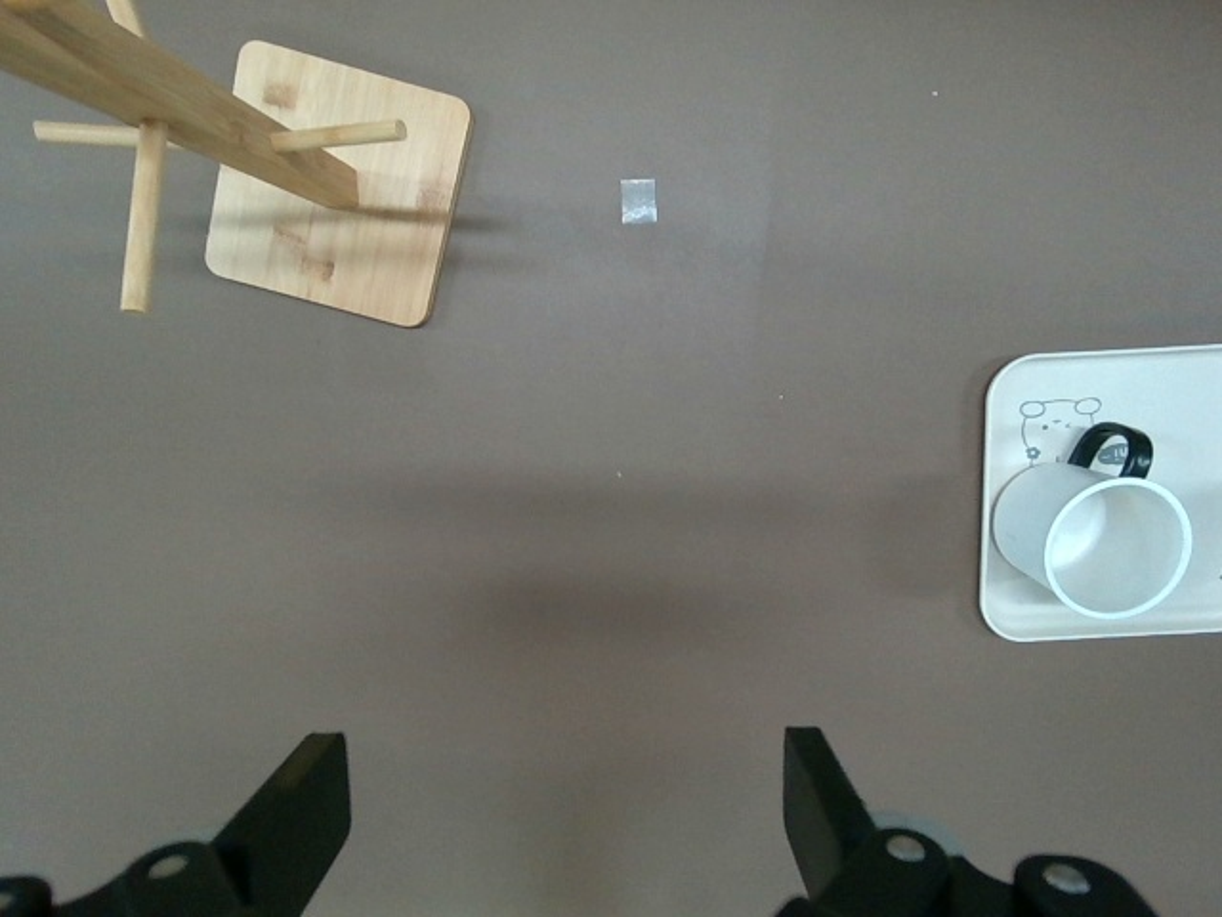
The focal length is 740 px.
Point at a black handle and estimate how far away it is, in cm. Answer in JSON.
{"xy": [1138, 459], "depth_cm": 53.3}
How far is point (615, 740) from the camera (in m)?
0.588
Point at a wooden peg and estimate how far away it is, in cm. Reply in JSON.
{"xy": [375, 132], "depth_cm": 36.3}
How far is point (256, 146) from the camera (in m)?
0.353
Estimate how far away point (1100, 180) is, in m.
0.517
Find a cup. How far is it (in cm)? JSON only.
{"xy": [1100, 539], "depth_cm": 56.3}
